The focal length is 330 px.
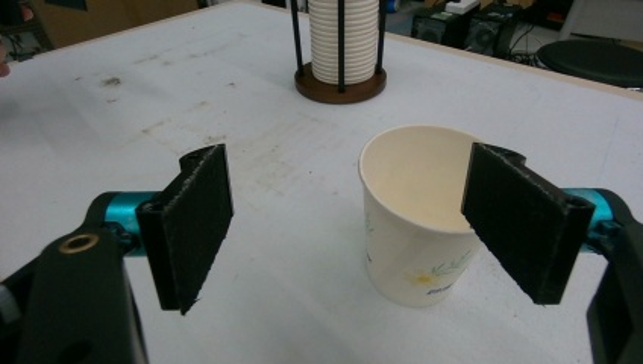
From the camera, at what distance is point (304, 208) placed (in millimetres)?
243

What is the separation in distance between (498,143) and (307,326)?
23.3 cm

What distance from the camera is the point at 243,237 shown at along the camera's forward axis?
22.5cm

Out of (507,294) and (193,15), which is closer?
(507,294)

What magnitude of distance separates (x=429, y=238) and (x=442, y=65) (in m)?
0.350

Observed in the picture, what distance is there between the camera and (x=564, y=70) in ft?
2.910

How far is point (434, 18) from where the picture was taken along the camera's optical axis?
4.862 ft

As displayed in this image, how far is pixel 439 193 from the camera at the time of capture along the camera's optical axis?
18.1cm

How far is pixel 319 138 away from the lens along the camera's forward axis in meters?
0.307

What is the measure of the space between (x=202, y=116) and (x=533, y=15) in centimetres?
295.0

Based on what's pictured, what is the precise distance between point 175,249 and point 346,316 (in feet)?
0.449

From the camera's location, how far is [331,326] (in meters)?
0.178

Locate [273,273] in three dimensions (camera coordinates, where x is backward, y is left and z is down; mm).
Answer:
(-203, 29, 57)

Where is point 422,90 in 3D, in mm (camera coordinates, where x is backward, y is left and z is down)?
(-373, -115, -103)

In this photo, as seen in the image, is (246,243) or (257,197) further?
(257,197)

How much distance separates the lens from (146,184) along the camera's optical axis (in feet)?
0.880
